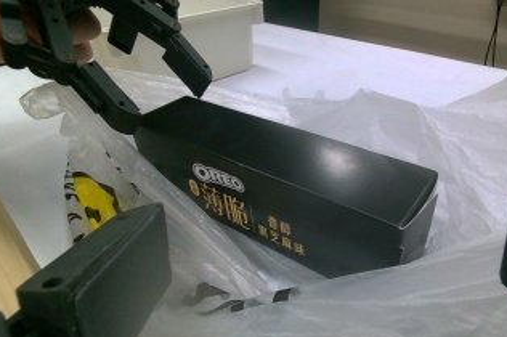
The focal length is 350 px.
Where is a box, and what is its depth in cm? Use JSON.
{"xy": [332, 203], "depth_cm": 15.6}
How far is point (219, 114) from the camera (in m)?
0.22
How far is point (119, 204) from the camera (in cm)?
21.0
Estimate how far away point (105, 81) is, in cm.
19.6
